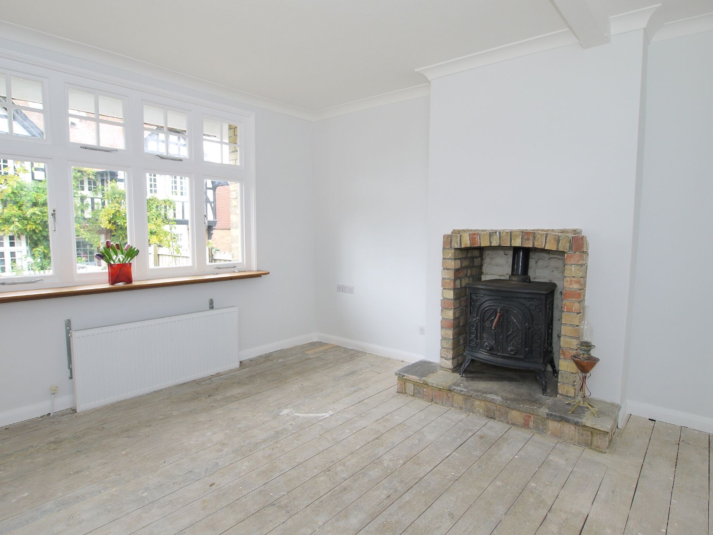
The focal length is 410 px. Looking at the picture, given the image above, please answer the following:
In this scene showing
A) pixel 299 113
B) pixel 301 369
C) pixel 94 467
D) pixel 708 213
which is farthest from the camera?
pixel 299 113

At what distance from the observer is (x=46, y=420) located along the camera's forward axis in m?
2.88

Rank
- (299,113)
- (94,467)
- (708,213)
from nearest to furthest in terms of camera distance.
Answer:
(94,467) < (708,213) < (299,113)

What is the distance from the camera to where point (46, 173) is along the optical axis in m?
3.00

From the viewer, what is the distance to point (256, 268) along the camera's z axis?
14.6 ft

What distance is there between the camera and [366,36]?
2.92 m

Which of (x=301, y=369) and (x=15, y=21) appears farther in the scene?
(x=301, y=369)

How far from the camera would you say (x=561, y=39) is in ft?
9.65

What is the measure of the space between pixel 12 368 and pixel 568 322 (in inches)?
153

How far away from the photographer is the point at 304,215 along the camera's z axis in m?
4.97

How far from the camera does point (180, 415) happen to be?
3013mm

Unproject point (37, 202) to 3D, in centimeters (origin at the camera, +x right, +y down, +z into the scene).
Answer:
(-237, -49, 297)

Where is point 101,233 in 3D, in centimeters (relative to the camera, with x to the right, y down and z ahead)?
(-209, -28, 330)

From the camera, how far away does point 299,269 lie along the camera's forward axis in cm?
495

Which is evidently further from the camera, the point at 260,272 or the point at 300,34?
the point at 260,272

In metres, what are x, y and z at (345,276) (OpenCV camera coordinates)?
(-0.13, 0.11, 4.80)

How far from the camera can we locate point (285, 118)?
4.66m

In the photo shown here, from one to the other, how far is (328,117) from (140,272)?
106 inches

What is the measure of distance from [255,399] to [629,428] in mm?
2717

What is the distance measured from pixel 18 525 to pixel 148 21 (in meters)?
2.94

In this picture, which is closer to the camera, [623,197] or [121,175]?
[623,197]

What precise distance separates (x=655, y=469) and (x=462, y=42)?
302 cm

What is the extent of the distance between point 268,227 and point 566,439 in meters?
3.35
